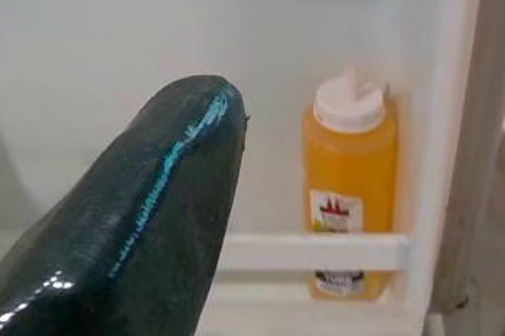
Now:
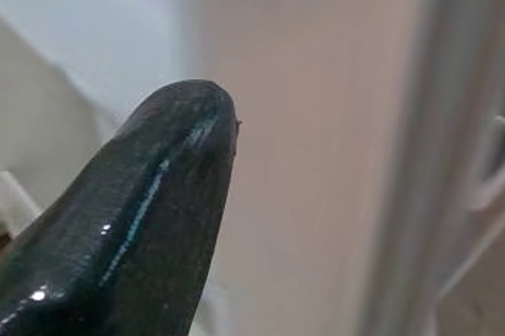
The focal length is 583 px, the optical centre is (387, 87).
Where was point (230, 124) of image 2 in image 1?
on the gripper
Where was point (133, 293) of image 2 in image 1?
on the gripper
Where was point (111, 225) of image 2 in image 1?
on the gripper
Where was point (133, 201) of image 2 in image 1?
on the gripper
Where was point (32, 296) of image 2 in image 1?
on the gripper
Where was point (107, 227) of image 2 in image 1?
on the gripper
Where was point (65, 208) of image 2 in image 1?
on the gripper
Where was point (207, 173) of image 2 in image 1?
on the gripper
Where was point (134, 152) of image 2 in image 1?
on the gripper
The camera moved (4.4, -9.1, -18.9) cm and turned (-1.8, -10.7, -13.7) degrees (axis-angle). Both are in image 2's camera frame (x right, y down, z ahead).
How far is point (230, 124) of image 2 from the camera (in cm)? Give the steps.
Match in image 1: it moves with the camera, so can't triangulate
Depth by eye ≈ 9.4 cm
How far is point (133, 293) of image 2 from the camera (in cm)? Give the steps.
Match in image 1: it moves with the camera, so can't triangulate
Depth by eye ≈ 6.3 cm
